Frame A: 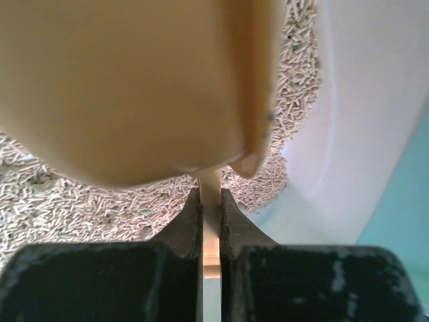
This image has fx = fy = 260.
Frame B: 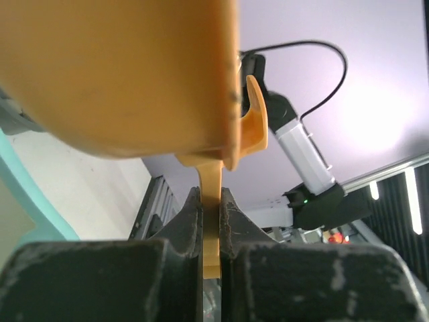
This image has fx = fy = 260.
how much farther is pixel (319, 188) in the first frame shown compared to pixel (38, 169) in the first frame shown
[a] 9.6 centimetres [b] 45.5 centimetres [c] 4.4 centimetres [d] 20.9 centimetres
[a] 9.6 centimetres
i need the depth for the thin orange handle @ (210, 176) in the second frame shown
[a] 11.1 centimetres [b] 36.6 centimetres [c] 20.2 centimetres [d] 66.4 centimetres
[a] 11.1 centimetres
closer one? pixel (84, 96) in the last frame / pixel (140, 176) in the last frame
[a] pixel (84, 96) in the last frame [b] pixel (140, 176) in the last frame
[a] pixel (84, 96) in the last frame
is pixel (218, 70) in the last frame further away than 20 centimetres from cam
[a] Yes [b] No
[b] No
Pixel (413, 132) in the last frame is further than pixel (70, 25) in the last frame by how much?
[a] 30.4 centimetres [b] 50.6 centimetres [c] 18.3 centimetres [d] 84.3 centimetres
[d] 84.3 centimetres
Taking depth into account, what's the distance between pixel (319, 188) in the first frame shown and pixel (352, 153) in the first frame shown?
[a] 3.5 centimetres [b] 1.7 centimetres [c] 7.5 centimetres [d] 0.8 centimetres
[c] 7.5 centimetres
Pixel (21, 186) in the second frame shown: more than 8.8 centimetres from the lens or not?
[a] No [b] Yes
[b] Yes
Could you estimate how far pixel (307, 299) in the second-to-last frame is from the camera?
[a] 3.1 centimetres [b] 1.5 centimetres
[a] 3.1 centimetres
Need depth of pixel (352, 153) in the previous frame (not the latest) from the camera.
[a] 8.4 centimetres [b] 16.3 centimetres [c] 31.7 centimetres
[b] 16.3 centimetres
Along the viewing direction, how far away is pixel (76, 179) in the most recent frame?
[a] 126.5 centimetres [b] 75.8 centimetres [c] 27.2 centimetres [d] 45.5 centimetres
[d] 45.5 centimetres
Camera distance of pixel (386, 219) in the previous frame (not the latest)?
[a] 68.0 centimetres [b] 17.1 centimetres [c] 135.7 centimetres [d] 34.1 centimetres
[b] 17.1 centimetres
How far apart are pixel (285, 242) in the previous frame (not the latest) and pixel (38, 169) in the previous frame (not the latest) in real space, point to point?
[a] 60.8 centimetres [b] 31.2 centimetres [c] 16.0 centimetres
[b] 31.2 centimetres
